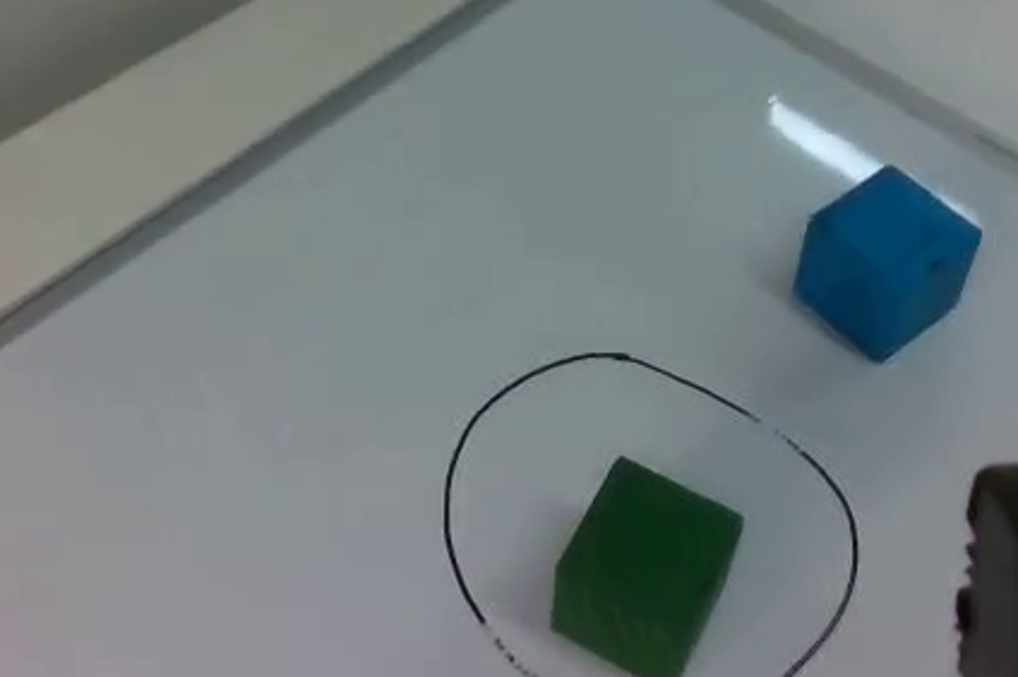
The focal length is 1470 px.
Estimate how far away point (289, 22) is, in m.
0.768
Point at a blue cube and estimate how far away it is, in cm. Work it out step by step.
Location: (889, 250)
Edge pixels: (830, 326), (935, 197)
Size in the image = sqrt((935 - 830)^2 + (326 - 197)^2) = 166 px
Actual size ≈ 6.8 cm
Distance from the camera = focal length * actual size / size in the image = 1470 * 6.8 / 166 = 60.2 cm
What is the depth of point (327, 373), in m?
0.611
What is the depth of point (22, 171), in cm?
69.5
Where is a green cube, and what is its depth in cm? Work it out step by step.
Location: (642, 567)
Edge pixels: (601, 656), (685, 488)
Size in the image = sqrt((685 - 601)^2 + (656 - 488)^2) = 188 px
Actual size ≈ 6.6 cm
Distance from the camera = focal length * actual size / size in the image = 1470 * 6.6 / 188 = 51.6 cm
